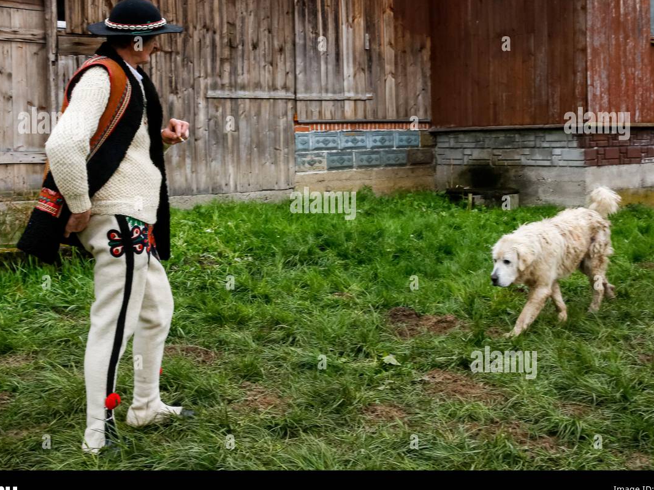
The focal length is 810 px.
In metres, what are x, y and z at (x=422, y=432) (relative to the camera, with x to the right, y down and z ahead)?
(0.50, 0.98, 4.28)

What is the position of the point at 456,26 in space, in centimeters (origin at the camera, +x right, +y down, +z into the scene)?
(224, -379, 1404)

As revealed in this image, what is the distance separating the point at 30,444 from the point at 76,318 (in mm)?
2528

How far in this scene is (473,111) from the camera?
14.0 meters

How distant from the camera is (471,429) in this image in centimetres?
436

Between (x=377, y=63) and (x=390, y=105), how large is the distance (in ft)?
2.50

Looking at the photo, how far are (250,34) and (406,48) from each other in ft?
10.4

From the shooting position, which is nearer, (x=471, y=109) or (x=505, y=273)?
(x=505, y=273)

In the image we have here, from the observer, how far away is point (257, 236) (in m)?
9.14

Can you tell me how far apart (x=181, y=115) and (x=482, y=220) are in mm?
4537

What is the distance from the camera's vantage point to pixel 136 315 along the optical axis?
402 cm

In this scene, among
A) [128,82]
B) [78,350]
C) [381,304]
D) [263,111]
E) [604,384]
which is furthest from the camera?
[263,111]

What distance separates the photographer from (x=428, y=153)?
14.8 meters

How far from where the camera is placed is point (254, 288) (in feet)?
23.7

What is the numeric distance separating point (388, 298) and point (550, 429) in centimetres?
277

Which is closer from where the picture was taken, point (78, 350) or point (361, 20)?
point (78, 350)

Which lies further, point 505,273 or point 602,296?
point 602,296

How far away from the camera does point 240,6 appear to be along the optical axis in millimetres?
12219

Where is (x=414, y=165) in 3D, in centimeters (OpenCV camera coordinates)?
(156, -143, 1453)

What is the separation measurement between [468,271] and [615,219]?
457 cm

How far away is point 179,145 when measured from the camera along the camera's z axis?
1173cm

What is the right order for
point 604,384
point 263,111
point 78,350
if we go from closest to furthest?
point 604,384 → point 78,350 → point 263,111

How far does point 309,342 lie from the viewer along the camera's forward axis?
5.88 m
